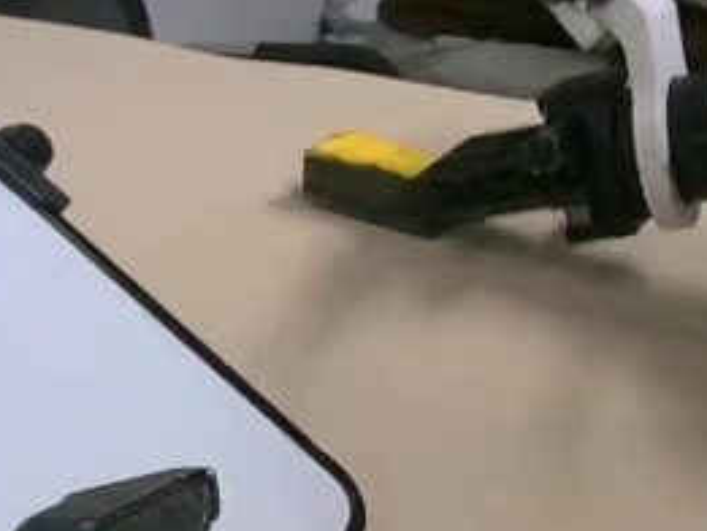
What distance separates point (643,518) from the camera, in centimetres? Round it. 29 cm.
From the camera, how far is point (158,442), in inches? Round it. 10 in.
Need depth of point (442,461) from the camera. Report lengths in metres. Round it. 0.31 m.
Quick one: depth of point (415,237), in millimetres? 448 mm.
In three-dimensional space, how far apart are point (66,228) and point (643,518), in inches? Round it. 7 in.
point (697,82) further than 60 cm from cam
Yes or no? No.
